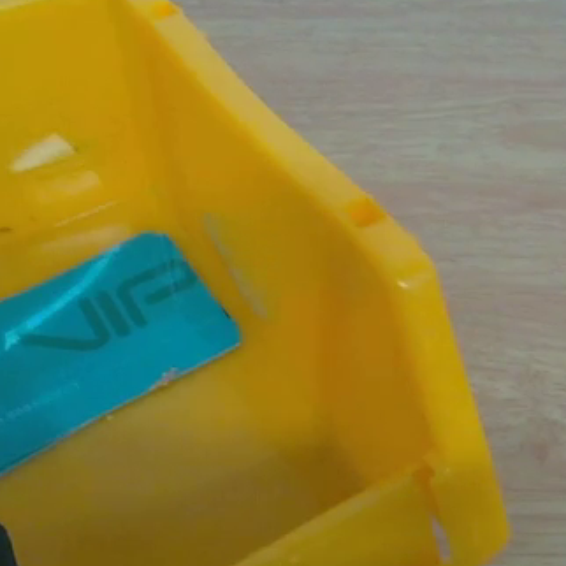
Prompt: Does the straight-line distance between the gripper's fingertips and the teal card exceed 7 centimetres? Write 1 for yes and 0 for no.
Response: 1

Prompt: To end up at the teal card, should the yellow bin seen at [452, 431] be nudged left or right?
Response: Left

Prompt: Which is it for the teal card to reach the yellow bin seen at [452, 431]: farther from the camera, or closer to it?
Response: Closer

